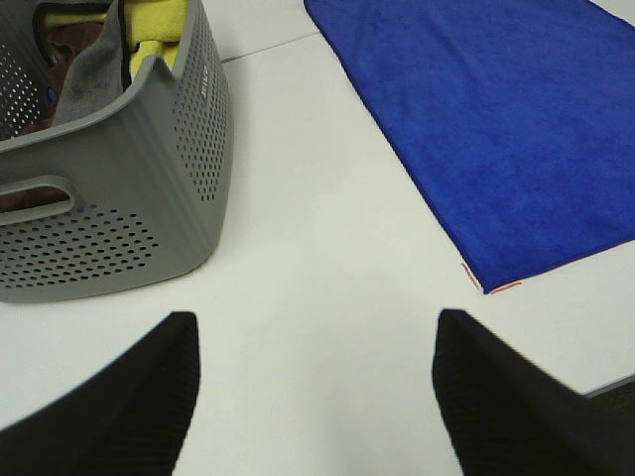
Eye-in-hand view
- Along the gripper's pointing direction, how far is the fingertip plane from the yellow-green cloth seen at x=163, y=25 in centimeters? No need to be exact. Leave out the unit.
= 41
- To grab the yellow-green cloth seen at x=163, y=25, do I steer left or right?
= left
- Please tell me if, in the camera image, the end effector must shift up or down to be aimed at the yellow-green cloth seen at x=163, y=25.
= up
